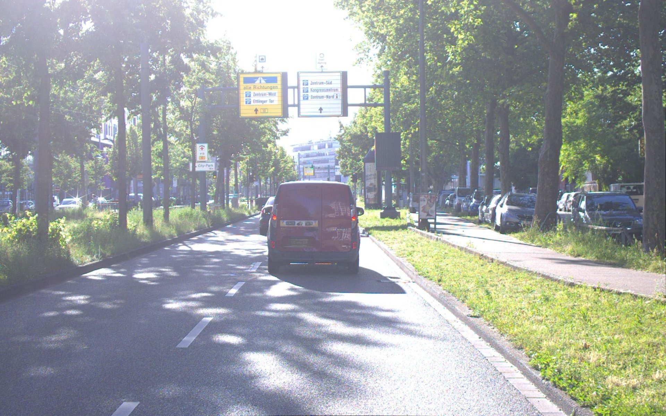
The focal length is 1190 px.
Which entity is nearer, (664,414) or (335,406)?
(664,414)

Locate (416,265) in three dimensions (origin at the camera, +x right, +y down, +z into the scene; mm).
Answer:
(1720, 1229, 23869)

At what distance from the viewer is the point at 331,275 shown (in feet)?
73.0

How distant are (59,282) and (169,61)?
26496mm

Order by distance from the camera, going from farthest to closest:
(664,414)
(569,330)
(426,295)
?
(426,295), (569,330), (664,414)

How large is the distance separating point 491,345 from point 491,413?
3778mm

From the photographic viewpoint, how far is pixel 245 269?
2381cm

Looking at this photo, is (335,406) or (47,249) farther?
(47,249)

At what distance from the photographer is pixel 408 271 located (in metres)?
24.1

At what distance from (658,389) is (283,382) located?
308 centimetres

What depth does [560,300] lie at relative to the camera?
14.2 meters

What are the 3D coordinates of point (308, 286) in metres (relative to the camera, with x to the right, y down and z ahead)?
(-0.37, 1.38, 19.96)

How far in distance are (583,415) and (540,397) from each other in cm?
117

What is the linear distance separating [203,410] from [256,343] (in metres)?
3.85

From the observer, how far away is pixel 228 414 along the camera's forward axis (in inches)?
325

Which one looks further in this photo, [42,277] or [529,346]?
[42,277]

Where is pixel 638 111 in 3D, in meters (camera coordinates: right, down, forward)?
(16.87, -5.06, 65.15)

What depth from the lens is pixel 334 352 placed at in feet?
37.7

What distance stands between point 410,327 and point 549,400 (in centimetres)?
501

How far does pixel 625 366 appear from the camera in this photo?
30.4ft

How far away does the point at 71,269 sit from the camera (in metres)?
21.0

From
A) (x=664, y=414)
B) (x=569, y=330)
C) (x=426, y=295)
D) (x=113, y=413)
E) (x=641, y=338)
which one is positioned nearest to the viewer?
(x=664, y=414)

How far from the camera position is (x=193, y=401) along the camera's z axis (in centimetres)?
870
